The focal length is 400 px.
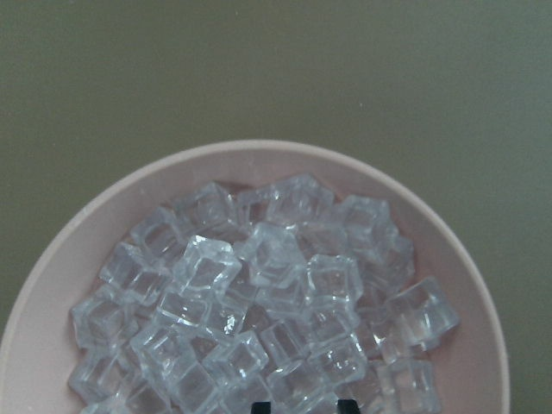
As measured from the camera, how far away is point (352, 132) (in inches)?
11.36

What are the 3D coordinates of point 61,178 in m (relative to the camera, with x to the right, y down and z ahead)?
(-0.144, -0.021, 0.269)

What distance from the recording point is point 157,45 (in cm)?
28.1

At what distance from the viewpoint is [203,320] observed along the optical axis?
22.3 cm

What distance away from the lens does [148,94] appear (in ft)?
0.912

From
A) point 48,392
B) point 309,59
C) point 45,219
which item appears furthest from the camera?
point 309,59

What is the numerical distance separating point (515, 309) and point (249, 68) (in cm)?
25.8

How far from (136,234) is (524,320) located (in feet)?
0.899

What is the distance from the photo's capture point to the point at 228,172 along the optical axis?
0.232m

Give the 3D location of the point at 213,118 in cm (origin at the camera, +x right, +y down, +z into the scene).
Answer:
(-4.4, -6.3, 28.1)

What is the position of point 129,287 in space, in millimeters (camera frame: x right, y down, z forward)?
(-80, 43, 219)

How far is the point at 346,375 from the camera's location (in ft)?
0.739

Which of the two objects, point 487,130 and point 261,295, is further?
point 487,130

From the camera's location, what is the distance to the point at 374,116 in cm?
29.1

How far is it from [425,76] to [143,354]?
0.874ft

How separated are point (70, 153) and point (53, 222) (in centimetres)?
4.8

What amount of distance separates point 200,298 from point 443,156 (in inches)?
7.85

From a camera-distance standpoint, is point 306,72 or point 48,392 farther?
point 306,72

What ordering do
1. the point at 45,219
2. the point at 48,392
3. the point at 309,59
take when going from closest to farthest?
the point at 48,392 < the point at 45,219 < the point at 309,59

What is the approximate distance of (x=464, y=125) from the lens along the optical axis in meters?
0.297

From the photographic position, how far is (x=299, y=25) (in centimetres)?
29.1

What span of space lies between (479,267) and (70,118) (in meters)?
0.305

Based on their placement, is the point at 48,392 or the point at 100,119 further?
the point at 100,119
